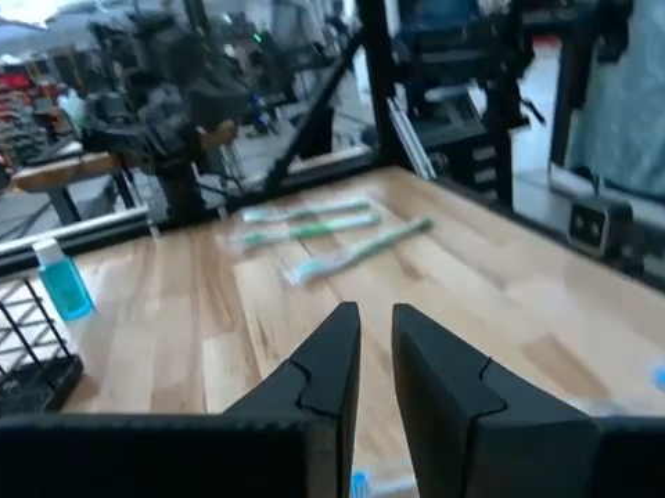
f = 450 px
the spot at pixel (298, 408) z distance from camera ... 0.060 meters
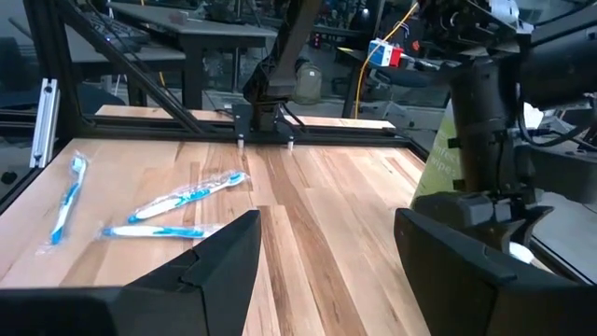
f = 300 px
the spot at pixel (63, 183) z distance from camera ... 0.437 meters
